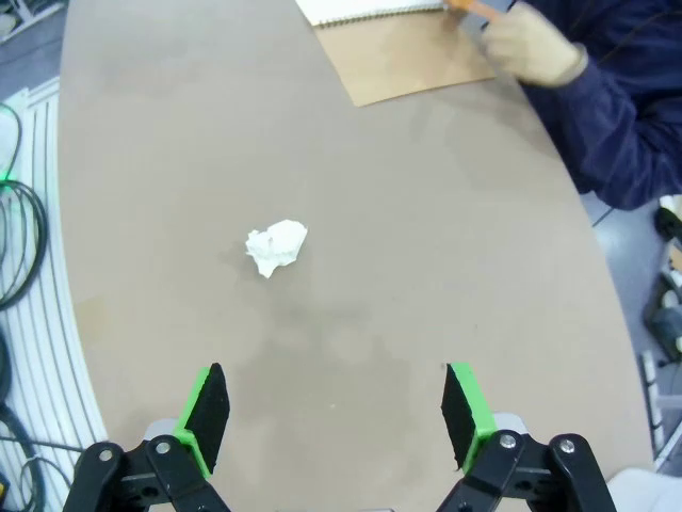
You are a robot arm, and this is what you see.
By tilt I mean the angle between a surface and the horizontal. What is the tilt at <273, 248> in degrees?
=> 11°
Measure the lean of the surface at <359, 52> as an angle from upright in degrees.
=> 90°
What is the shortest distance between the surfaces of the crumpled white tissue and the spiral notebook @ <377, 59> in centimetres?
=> 16 centimetres
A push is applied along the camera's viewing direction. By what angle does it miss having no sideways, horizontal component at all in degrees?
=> 15°
